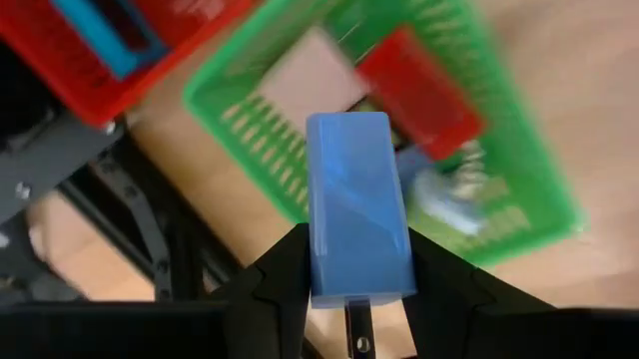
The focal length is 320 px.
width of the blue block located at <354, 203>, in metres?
approximately 0.025 metres

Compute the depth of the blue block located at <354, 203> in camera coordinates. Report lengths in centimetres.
approximately 8.7 centimetres

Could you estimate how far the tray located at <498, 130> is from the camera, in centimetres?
approximately 14.3 centimetres

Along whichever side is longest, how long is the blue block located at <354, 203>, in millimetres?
approximately 52 millimetres

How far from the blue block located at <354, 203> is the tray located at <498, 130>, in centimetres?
approximately 9.4 centimetres

